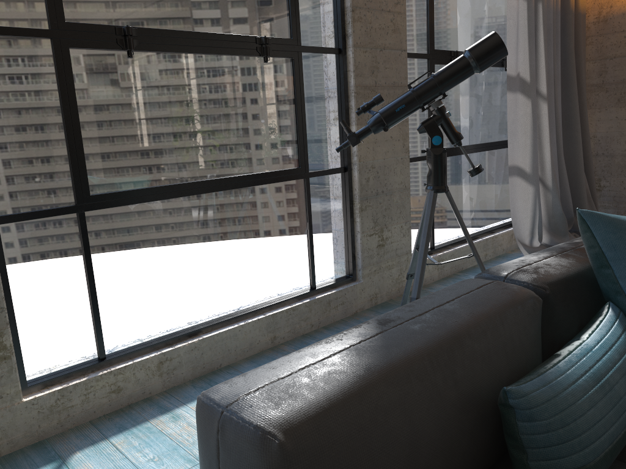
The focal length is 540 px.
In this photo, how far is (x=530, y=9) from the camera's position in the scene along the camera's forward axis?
3.70m

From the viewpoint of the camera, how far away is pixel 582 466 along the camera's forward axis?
0.94 meters

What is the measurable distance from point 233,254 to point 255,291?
23 cm

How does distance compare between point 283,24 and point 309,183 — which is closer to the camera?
point 283,24

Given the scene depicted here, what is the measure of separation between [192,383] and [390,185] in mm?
1579

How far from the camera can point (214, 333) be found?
2443mm

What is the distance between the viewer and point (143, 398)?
7.34ft

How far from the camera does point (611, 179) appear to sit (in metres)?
4.65

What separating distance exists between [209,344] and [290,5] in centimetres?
164

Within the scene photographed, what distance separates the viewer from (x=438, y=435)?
90cm

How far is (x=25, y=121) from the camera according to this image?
1.89 metres

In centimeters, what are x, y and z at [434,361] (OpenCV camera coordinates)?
(21, 22, 94)

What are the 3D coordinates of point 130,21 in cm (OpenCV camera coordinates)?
(-71, -82, 210)

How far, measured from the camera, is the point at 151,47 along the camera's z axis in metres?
2.16

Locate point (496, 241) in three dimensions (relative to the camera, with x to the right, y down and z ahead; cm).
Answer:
(137, 5, 407)

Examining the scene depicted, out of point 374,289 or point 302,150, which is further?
point 374,289

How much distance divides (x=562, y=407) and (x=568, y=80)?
381 cm

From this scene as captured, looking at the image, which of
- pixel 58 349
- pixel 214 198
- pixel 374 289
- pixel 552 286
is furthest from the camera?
pixel 374 289

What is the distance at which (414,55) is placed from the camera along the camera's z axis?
10.7ft

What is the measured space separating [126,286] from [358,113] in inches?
49.9

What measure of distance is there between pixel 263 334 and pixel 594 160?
11.8 feet

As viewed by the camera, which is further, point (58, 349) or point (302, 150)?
point (302, 150)

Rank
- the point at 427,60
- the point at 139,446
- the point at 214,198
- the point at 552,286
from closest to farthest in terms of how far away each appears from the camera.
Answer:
the point at 552,286, the point at 139,446, the point at 214,198, the point at 427,60
